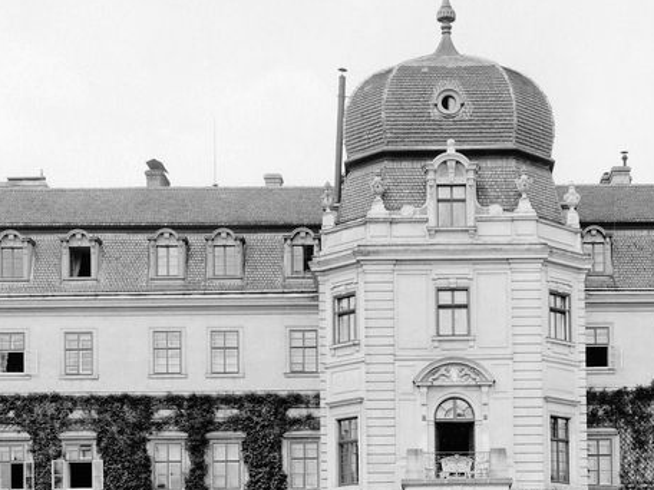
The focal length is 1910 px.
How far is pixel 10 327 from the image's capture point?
163 feet

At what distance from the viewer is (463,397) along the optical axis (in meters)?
45.2

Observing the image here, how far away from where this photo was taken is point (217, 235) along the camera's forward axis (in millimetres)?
50298

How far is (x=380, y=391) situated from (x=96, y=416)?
826cm

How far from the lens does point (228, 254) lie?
50.3 metres

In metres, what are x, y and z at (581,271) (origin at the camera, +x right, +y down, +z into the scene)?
(6.28, 0.65, 46.94)

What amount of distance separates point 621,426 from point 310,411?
799cm

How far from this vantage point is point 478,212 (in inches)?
1798

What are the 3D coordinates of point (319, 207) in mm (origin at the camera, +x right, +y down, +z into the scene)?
(-206, -1013, 51266)

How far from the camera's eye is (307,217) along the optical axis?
166ft

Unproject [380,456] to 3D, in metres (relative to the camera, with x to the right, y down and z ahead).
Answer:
(1.27, 5.01, 45.11)

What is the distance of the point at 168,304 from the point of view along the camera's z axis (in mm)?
49732

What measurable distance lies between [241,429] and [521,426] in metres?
7.86

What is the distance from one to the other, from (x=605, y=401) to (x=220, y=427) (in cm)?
991

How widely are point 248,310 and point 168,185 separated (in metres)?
6.96

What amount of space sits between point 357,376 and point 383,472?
2407 mm

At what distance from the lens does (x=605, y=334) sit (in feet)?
160

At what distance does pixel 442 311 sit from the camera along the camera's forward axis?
45.7 m
